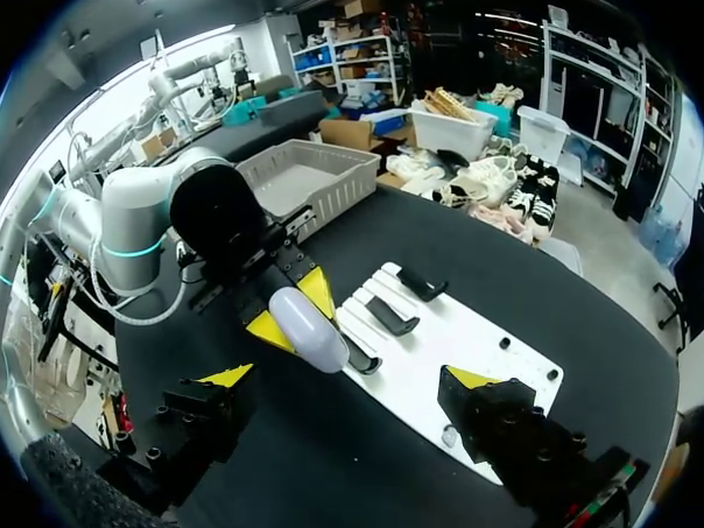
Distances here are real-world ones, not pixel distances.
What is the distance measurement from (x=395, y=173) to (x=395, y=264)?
75.2 cm

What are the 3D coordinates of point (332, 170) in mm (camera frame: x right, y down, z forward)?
(-48, -237, 590)

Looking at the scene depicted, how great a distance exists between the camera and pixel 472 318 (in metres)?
0.276

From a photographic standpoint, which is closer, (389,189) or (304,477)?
(304,477)

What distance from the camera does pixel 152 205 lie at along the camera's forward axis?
222 millimetres

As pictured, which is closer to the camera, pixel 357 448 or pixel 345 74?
pixel 357 448

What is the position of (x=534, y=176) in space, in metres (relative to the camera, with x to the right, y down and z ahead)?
(0.788, -0.394, 0.804)

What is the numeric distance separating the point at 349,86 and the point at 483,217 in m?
3.586

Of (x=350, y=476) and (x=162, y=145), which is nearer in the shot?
(x=350, y=476)

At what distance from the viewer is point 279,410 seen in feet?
0.800

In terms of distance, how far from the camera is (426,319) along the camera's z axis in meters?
0.288

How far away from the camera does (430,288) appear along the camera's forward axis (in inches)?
11.46

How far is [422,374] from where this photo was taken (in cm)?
24.3

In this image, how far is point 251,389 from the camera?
8.6 cm

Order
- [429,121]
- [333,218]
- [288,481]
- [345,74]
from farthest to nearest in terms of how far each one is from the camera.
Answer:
[345,74] → [429,121] → [333,218] → [288,481]

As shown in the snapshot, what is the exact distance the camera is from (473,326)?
0.269 meters

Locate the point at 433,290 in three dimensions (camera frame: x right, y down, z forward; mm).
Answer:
(98, 32, 285)

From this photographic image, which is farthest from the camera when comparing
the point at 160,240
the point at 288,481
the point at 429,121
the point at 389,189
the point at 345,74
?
the point at 345,74

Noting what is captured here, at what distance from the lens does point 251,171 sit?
0.606m

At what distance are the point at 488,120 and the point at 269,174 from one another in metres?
1.007

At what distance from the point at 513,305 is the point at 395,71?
3601 mm

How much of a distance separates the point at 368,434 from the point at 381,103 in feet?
12.100

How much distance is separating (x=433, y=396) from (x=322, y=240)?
307mm
